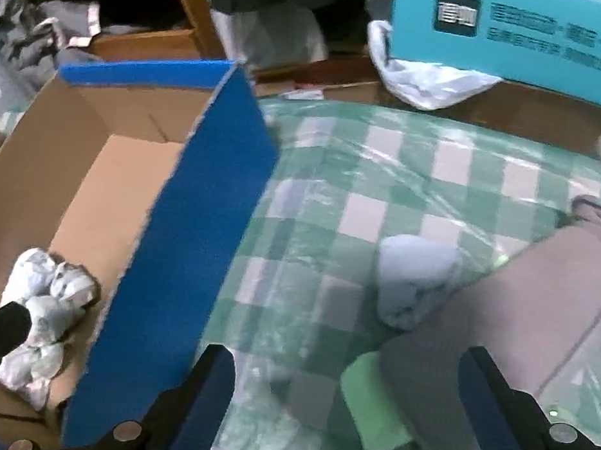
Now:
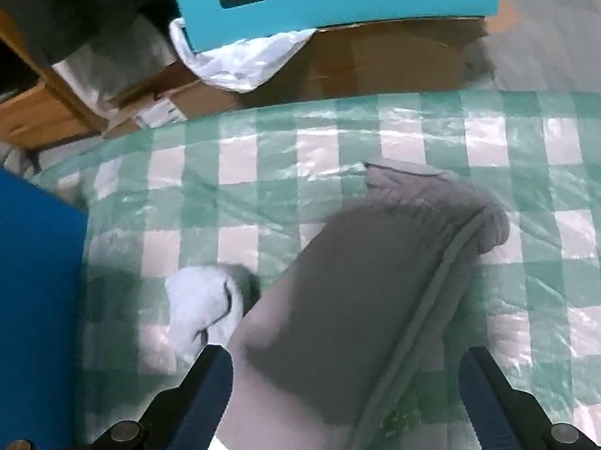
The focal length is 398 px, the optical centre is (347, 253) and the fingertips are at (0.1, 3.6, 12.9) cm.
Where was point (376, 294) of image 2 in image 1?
[577, 302]
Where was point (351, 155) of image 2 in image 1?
[546, 192]
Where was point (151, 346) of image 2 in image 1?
[336, 298]
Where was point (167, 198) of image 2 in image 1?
[378, 171]
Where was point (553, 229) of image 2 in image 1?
out of view
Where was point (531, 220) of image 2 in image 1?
out of view
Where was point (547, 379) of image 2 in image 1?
out of view
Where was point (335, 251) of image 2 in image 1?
[554, 260]
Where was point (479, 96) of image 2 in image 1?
out of view
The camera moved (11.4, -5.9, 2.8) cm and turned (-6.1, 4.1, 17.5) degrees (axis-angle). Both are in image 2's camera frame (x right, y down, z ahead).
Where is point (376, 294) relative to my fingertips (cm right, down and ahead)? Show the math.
Match in image 1: (577, 302)
Lens distortion: too large to triangulate
Depth ≈ 20.3 cm
Right of the camera = (x - centre x) · depth / focal length = (376 - 347) · 20.3 / 398 = 1.5 cm
Down from the camera = (y - centre y) · depth / focal length = (294 - 253) · 20.3 / 398 = 2.1 cm
Offset = (right, down, depth) - fingertips = (1.5, 2.1, 20.3) - (0.1, 3.6, 12.9) = (1.4, -1.5, 7.4) cm
Between the fingers? no
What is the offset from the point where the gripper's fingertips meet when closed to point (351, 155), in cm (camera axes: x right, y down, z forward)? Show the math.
Match in image 1: (546, 192)
Lens distortion: too large to triangulate
Depth ≈ 27.4 cm
Right of the camera ≈ 0.3 cm
Down from the camera ≈ -6.9 cm
Offset = (right, down, depth) - fingertips = (0.3, -6.9, 27.4) - (0.1, 3.6, 12.9) = (0.2, -10.5, 14.5) cm
Between the fingers? no
